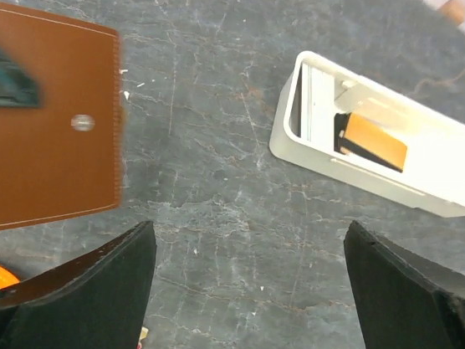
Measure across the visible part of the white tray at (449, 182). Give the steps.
Physical size: about 10.7 cm
Edge pixels: (375, 193), (411, 99)
Size in pixels = sqrt((411 - 375)^2 + (193 - 99)^2) = 101 px
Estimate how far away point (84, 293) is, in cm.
8.6
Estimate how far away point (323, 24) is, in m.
0.46
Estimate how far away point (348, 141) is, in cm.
41.1
